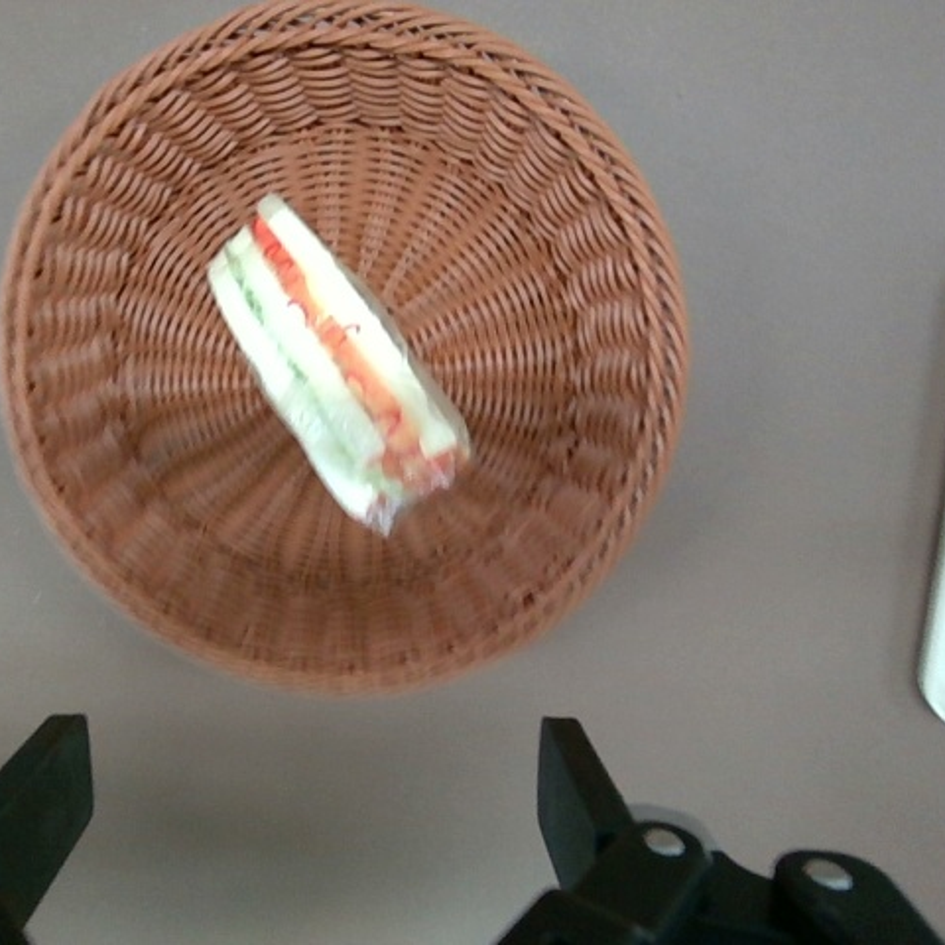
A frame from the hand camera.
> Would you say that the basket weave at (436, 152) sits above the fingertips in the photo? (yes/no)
yes
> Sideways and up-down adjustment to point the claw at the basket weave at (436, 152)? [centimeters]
4.0 to the right, 16.9 up
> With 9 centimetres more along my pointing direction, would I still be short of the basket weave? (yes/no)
yes
